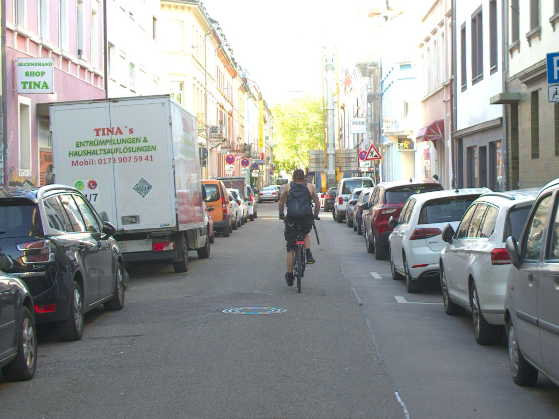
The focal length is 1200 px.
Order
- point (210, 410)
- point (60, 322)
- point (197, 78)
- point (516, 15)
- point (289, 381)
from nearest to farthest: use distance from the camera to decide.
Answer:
point (210, 410) → point (289, 381) → point (60, 322) → point (516, 15) → point (197, 78)

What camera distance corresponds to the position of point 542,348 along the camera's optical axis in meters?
8.27

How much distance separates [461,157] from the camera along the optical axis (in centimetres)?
4423

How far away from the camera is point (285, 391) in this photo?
8764 mm

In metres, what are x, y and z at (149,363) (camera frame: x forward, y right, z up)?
(10.49, -1.14, -1.34)

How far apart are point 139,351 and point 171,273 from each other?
10461 mm

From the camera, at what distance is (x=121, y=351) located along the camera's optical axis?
37.0ft

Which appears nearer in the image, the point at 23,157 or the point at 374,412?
the point at 374,412

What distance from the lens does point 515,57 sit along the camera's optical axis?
103 ft

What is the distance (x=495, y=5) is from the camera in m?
35.0

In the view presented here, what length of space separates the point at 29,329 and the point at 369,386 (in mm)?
2766

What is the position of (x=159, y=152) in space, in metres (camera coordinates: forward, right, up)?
(21.12, -2.11, 1.01)

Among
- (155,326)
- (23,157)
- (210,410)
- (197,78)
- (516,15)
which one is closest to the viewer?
(210,410)

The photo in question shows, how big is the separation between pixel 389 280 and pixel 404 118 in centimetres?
5121

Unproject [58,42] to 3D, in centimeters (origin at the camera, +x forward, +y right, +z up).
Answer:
(3024, -556, 418)

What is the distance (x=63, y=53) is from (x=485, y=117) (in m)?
13.7

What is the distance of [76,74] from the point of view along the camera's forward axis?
32.6 m

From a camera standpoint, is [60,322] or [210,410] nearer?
[210,410]

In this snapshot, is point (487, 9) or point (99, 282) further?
point (487, 9)

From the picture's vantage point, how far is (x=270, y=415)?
7916 millimetres

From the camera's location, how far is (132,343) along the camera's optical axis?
39.4ft

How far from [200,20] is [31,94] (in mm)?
43791

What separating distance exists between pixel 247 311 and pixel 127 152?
25.6 feet
